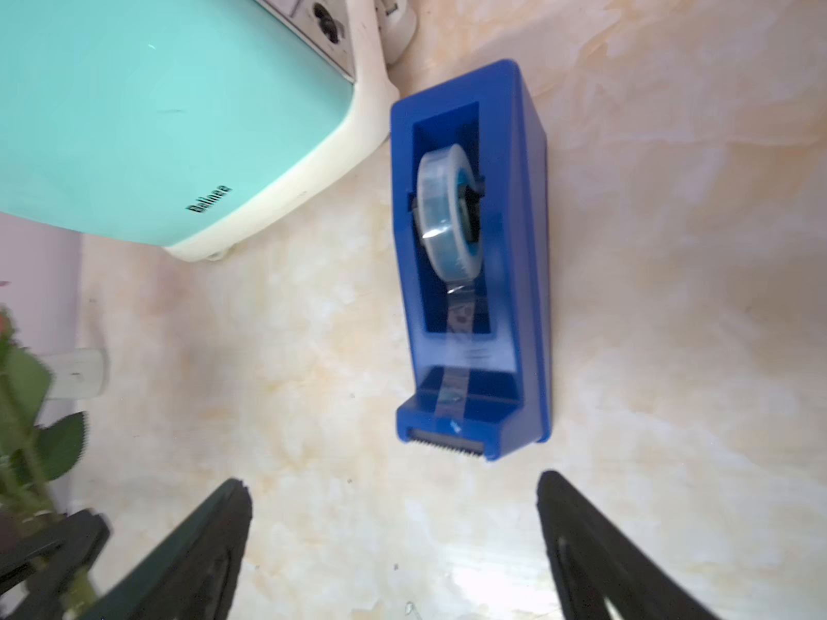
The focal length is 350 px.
Query: Considering the tape and the mint toaster, which is closer to the gripper's fingertip position?
Result: The tape
Query: Pretend the robot grabs the blue dispenser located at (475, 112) and brings it to the mint toaster. Does the gripper carry it left or right in the frame?
Result: Left
Query: Going by the picture alone, is the blue dispenser up or down from the tape? One word.
Result: Up
